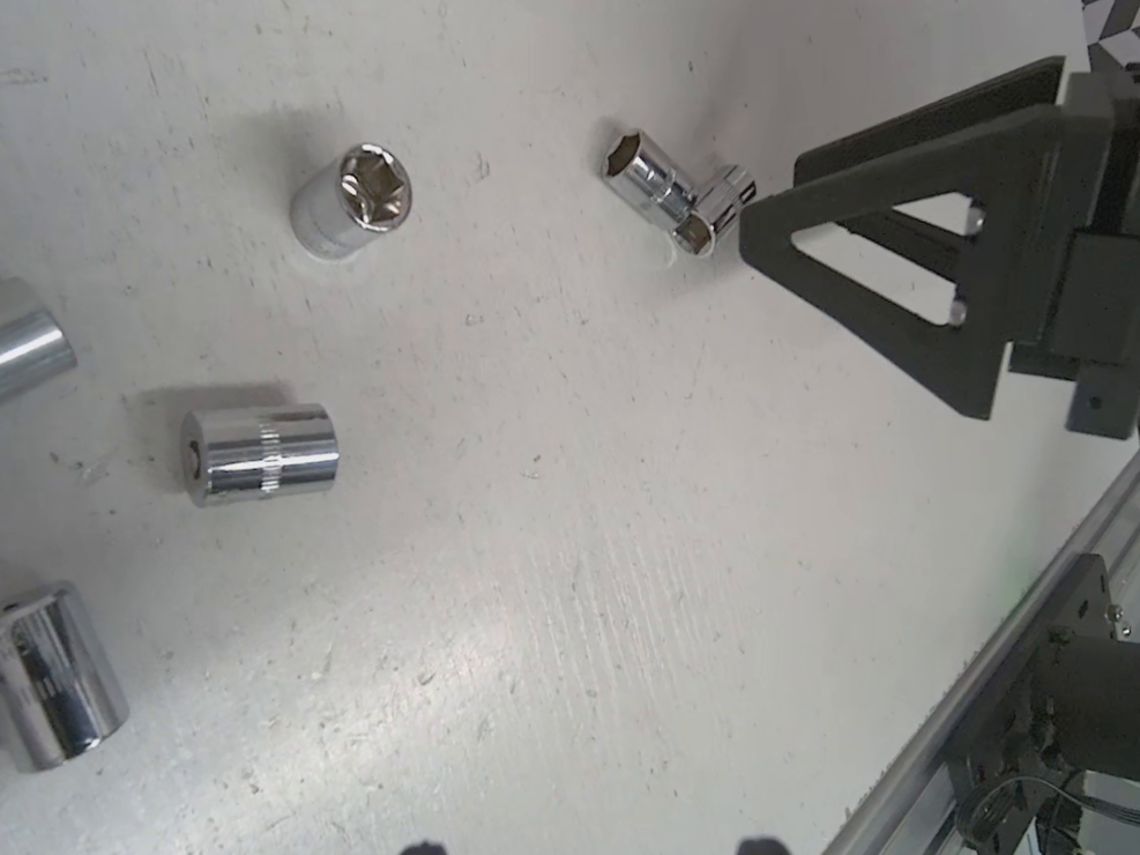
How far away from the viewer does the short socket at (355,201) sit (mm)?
156 mm

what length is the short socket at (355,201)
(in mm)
29 mm

